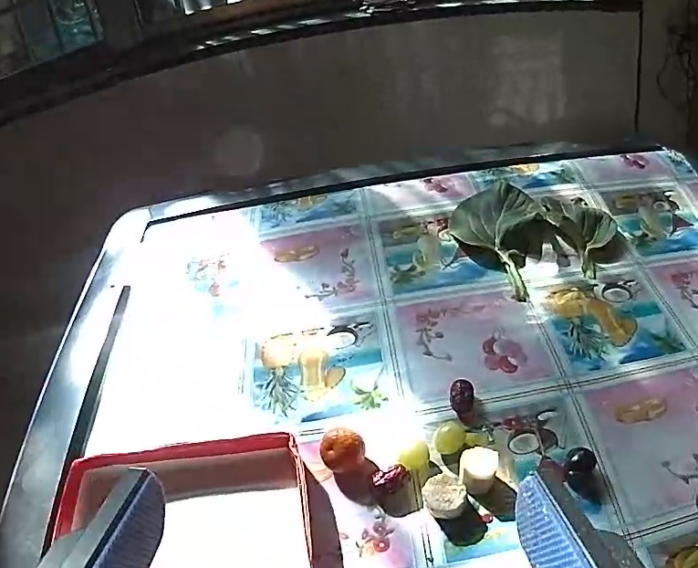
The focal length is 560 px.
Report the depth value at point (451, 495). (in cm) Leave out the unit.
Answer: 38
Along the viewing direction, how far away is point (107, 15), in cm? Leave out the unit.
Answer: 130
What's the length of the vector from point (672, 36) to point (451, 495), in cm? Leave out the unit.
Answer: 159
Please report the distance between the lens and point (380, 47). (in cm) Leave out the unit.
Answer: 132
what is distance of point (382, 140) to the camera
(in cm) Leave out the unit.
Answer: 147
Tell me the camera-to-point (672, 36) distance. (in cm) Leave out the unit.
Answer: 135
